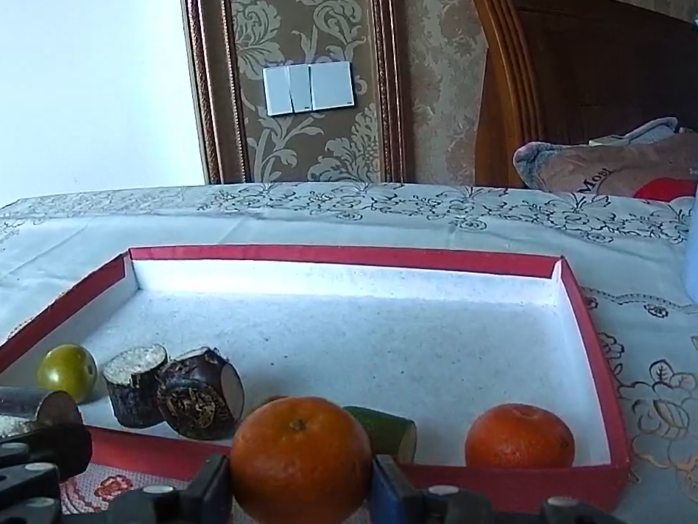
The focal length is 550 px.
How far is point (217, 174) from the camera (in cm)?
94.6
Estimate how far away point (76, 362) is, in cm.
28.3
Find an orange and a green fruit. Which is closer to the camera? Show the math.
Orange: at (300, 455), depth ≈ 13.2 cm
Green fruit: at (67, 368), depth ≈ 28.0 cm
Depths: 13.2 < 28.0
Answer: orange
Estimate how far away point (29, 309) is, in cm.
41.7
